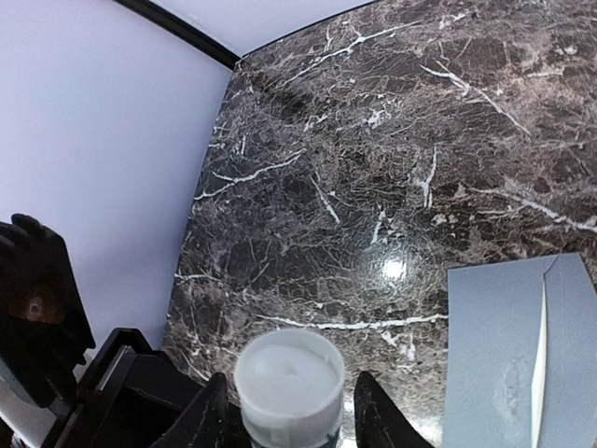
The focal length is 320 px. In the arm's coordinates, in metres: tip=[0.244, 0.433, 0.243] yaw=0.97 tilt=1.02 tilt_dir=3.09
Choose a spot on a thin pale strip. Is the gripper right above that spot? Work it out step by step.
Thin pale strip: pixel (539, 373)
Spot straight below the gripper: (451, 348)
Error right in the picture ≈ 0.081 m
Error up in the picture ≈ -0.033 m
Picture right, in the arm's axes = (cos(yaw), sin(yaw)) = (cos(0.97), sin(0.97)) = (0.565, 0.825)
Picture up, in the arm's axes = (-sin(yaw), cos(yaw)) = (-0.825, 0.565)
Move = error right × picture right + error up × picture up = 0.081 × (0.565, 0.825) + (-0.033) × (-0.825, 0.565) = (0.073, 0.048) m
Target = tip + move = (0.244, 0.433) + (0.073, 0.048) = (0.317, 0.481) m
Distance to move = √(0.073² + 0.048²) = 0.087 m
Lined up (within 0.02 m)? 0.087 ≥ 0.02, so no
